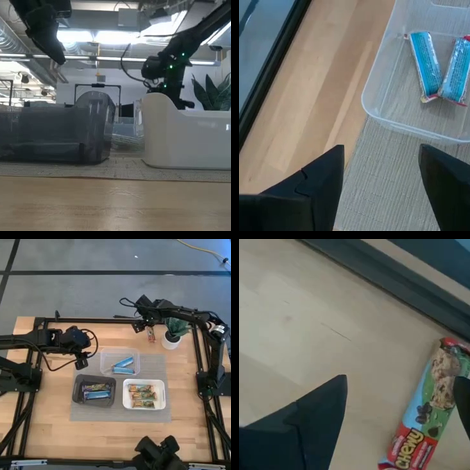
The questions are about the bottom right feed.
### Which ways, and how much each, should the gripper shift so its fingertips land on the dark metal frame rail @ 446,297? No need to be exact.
4 centimetres to the right, then 4 centimetres up, then 7 centimetres forward.

